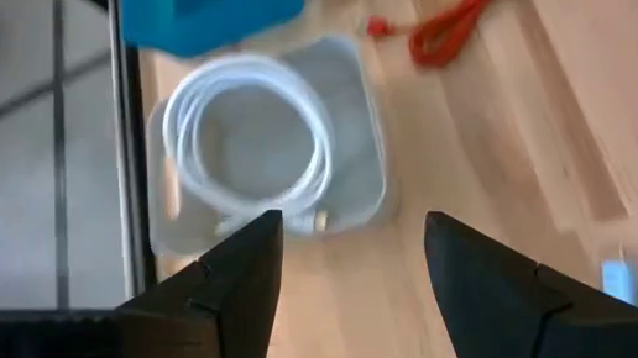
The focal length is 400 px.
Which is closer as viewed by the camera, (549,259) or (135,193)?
(549,259)

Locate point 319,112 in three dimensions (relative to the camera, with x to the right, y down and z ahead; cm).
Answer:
(0.0, -5.2, 31.0)

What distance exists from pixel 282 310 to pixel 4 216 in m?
2.228

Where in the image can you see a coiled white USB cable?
[250, 147]

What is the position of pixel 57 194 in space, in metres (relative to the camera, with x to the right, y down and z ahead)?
(-1.210, 0.071, 1.855)

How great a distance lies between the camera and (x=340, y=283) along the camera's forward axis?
0.345 m

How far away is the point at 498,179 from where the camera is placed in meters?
0.308

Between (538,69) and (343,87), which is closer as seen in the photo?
(538,69)

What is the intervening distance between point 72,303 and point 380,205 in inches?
71.65

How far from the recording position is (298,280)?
361 millimetres

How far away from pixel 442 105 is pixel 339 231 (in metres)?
0.137

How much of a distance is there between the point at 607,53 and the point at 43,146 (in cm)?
229.4

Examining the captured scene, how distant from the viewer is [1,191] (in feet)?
6.660

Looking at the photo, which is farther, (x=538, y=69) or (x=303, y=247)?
(x=303, y=247)

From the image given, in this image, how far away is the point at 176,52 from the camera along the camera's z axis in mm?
427

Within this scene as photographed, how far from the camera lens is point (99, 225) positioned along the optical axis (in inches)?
67.31

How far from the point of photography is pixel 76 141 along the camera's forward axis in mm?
1869

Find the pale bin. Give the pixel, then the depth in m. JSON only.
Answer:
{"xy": [374, 175], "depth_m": 0.347}

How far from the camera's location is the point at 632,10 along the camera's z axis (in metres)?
0.288
